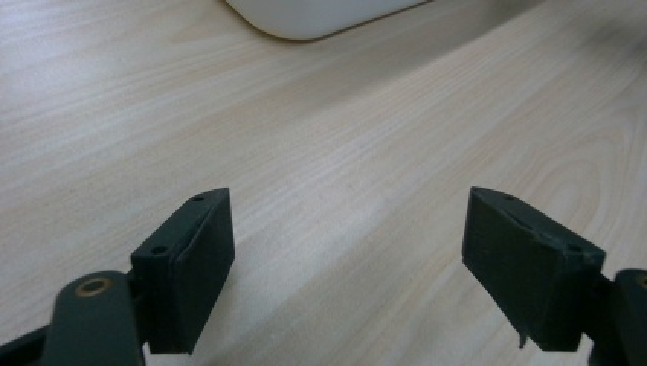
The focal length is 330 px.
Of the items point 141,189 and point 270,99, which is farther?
point 270,99

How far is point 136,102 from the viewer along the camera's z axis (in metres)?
0.138

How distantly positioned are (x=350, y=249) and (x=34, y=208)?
107 millimetres

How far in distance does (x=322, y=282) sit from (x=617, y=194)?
16.2cm

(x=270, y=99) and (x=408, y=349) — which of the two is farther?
(x=270, y=99)

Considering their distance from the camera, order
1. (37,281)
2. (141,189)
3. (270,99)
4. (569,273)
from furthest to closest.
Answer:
(270,99) > (141,189) > (37,281) > (569,273)

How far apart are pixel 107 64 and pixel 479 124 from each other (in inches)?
7.19

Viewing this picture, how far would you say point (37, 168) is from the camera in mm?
114

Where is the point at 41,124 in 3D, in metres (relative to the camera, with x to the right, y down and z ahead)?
(-0.106, -0.022, 0.124)

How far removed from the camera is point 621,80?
0.232 m

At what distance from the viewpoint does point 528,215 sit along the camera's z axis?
0.254 feet

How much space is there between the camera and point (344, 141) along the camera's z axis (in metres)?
0.150

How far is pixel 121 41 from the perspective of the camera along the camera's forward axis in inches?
6.08

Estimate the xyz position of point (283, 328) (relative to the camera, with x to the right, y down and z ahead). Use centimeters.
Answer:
(-1.3, 4.6, 10.4)

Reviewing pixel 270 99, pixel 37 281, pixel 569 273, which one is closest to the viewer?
pixel 569 273

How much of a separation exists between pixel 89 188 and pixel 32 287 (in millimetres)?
34

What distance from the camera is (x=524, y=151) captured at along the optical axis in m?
0.171

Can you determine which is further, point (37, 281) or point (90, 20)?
point (90, 20)

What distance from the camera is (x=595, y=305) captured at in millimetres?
65

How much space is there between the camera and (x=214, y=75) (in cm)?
15.5

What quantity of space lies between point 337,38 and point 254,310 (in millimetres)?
152

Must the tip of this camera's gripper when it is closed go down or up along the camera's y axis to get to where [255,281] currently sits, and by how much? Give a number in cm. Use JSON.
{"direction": "down", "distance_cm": 2.5}

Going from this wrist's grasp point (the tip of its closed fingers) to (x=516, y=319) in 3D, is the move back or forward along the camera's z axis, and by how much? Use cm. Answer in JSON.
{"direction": "back", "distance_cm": 3.8}

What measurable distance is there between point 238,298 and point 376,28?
175mm

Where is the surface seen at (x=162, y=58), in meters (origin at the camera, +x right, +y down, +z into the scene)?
(-0.075, -0.058, 0.154)

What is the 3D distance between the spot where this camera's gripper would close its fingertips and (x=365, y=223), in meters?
0.019

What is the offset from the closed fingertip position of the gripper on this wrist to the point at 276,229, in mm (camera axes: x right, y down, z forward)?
(-27, 9, 7)
